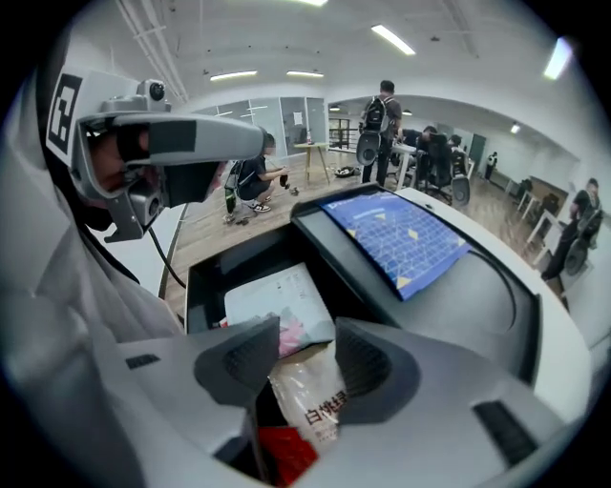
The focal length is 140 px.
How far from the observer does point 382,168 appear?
5.576 feet

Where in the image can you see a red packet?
(284,456)

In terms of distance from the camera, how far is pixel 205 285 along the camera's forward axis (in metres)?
0.14

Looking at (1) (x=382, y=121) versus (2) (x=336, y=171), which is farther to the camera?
(2) (x=336, y=171)

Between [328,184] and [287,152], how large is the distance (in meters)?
3.57

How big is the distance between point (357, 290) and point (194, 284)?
147 mm

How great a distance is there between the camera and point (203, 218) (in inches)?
77.45

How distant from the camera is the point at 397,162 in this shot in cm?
233.2

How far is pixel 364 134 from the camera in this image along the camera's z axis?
1.49 meters

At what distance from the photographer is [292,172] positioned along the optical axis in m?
3.29

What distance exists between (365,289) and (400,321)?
28 mm

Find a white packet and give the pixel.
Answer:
(272, 297)

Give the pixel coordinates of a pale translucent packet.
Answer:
(313, 396)

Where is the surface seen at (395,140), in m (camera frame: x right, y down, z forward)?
(1.245, -1.498, 1.563)

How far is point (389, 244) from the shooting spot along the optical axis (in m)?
0.10

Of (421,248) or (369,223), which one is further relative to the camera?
(369,223)

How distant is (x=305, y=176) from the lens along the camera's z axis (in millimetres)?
2689

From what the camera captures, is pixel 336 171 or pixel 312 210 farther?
pixel 336 171

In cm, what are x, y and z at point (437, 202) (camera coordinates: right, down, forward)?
(36.1, -12.3, 30.8)

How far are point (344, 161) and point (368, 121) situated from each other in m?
2.42
